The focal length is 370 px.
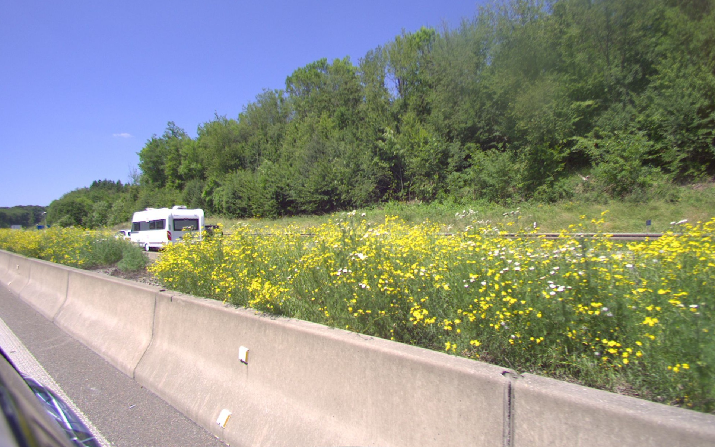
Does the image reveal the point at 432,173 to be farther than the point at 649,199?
Yes

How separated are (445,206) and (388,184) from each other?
8.60m

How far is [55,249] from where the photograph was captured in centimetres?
841

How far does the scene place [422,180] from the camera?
119 feet

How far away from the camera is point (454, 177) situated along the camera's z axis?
33.3 m

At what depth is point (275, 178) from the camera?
4444 cm

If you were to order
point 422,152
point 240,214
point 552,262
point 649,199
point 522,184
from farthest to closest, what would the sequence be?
point 240,214
point 422,152
point 522,184
point 649,199
point 552,262

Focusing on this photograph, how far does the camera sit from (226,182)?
2167 inches

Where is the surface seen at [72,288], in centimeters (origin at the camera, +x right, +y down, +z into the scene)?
(-427, 98, 568)

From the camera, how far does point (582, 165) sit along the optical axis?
3207 cm

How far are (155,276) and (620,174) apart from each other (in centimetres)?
2714

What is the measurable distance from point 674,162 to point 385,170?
22.8 meters

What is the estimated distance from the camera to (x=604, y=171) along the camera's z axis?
82.0 ft

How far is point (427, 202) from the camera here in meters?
37.1

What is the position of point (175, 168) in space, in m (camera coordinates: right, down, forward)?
(-31.99, -9.55, 67.38)

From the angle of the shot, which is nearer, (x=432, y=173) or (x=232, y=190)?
(x=432, y=173)

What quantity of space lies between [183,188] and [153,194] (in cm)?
994

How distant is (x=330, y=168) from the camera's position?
39.6m

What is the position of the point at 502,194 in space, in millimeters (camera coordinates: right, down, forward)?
(12209, -2203, 30129)

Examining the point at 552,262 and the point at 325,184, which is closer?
the point at 552,262

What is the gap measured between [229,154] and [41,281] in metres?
55.7

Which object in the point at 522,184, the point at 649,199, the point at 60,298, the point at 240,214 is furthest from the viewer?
the point at 240,214

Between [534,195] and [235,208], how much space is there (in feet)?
125
